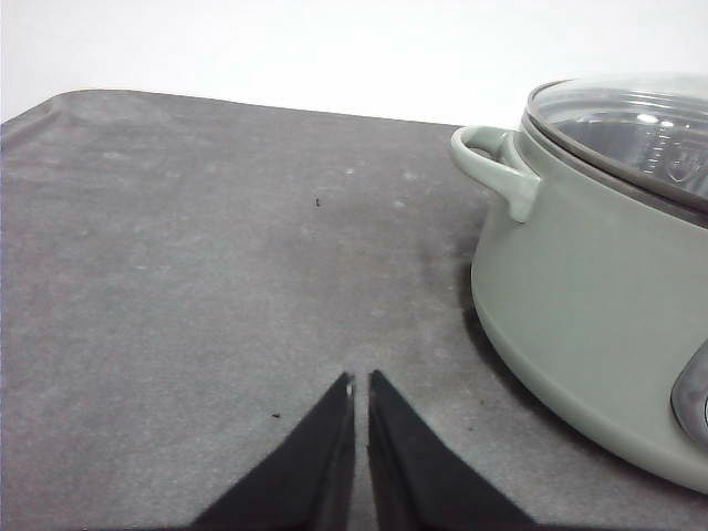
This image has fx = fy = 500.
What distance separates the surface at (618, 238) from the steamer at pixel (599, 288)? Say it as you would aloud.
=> Two centimetres
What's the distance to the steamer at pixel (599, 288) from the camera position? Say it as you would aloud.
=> Twenty-one centimetres
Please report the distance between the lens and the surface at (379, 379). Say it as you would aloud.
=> Ten centimetres
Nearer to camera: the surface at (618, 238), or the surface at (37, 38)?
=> The surface at (618, 238)
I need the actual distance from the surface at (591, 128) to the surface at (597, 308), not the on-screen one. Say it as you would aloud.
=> Seventeen centimetres
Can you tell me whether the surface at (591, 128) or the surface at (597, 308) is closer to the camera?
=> The surface at (597, 308)
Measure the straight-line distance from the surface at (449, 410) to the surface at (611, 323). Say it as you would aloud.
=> Ten centimetres
